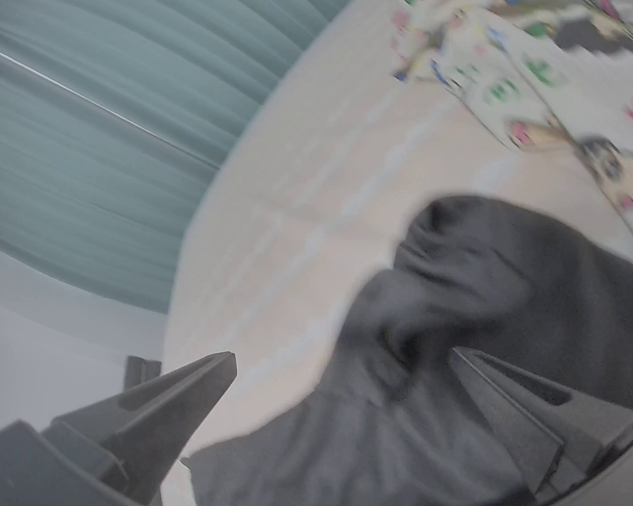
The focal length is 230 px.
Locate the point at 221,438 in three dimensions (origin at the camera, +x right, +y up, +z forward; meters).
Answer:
(-0.124, -0.236, 0.244)

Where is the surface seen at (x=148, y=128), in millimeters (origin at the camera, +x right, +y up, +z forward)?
(-933, 655, 1016)

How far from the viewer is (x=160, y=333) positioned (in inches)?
75.23

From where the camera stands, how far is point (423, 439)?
0.301 ft

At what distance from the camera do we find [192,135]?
3.697 ft

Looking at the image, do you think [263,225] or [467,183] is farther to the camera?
[263,225]

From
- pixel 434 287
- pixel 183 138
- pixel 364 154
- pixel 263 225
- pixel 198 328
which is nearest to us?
pixel 434 287

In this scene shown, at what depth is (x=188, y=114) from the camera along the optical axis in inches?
40.87

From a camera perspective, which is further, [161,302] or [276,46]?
[161,302]

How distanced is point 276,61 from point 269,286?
4.080ft

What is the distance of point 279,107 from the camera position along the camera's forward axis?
0.560 metres

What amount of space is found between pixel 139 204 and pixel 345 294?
5.510ft

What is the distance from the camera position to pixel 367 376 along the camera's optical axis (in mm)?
128

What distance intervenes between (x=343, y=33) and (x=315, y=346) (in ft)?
2.181

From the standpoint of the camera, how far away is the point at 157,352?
179.9 cm

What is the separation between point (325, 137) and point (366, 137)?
0.083 meters

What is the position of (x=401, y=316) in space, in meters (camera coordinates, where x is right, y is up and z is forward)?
(0.047, -0.036, 0.123)

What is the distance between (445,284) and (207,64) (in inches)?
53.96

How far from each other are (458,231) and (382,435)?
12.0 cm

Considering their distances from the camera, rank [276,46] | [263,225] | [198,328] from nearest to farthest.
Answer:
[263,225]
[198,328]
[276,46]

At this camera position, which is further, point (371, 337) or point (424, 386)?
point (371, 337)

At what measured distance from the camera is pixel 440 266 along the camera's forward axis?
11.1cm

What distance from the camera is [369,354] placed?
0.133m
